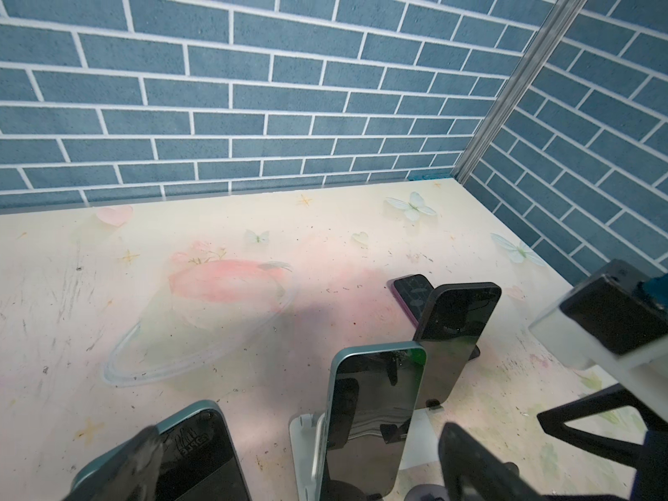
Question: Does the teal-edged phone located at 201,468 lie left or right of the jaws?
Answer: Easy: left.

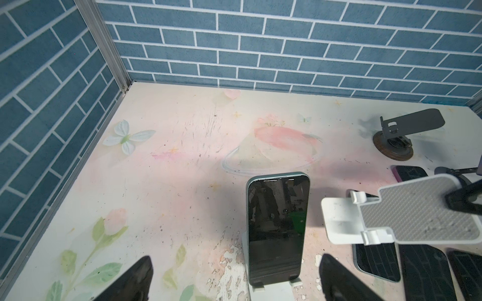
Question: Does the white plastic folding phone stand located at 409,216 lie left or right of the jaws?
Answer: Easy: right.

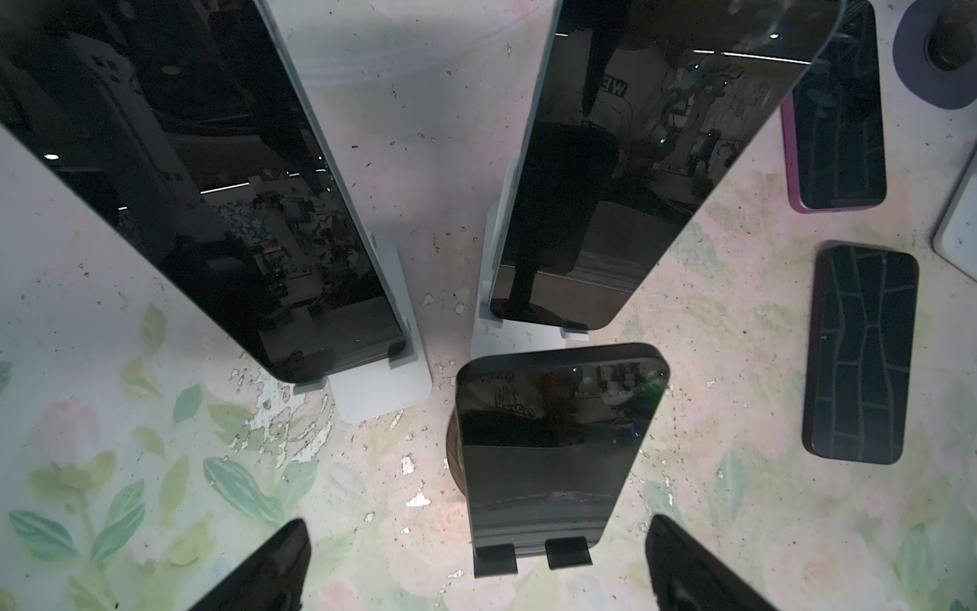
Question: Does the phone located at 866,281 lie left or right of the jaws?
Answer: Easy: right.

